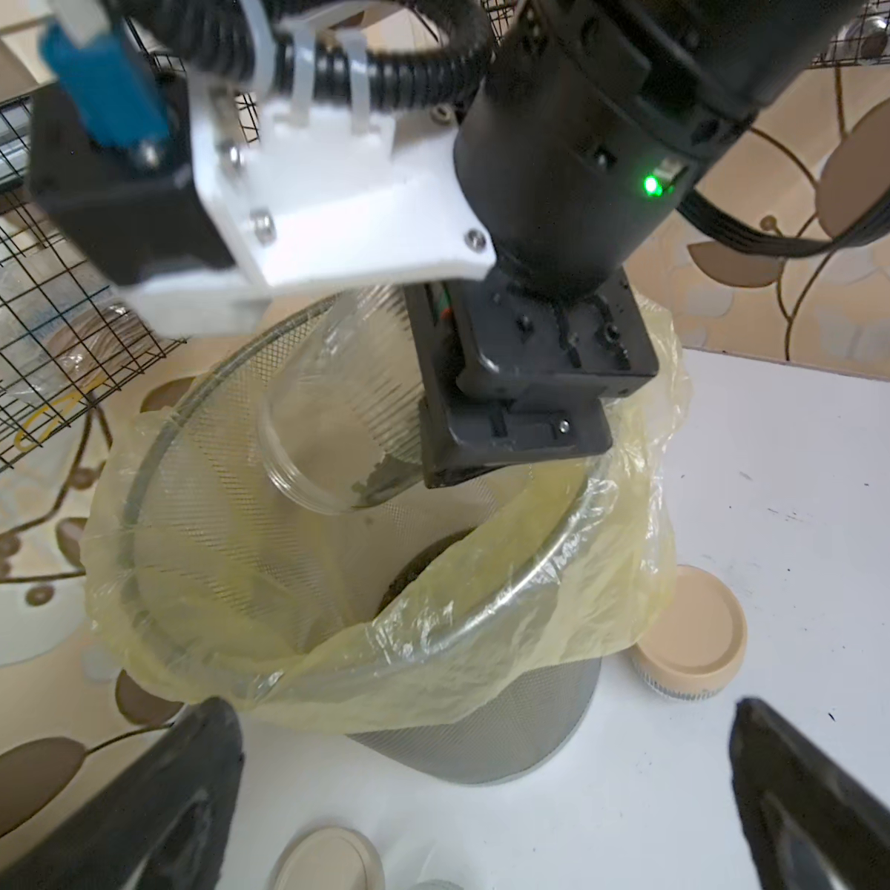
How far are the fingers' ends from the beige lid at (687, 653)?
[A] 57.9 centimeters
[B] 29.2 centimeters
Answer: [B] 29.2 centimeters
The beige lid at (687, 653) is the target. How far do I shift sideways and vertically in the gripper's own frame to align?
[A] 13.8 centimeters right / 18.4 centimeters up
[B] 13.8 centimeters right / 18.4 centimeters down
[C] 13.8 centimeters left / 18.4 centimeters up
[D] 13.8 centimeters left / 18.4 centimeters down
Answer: [B] 13.8 centimeters right / 18.4 centimeters down
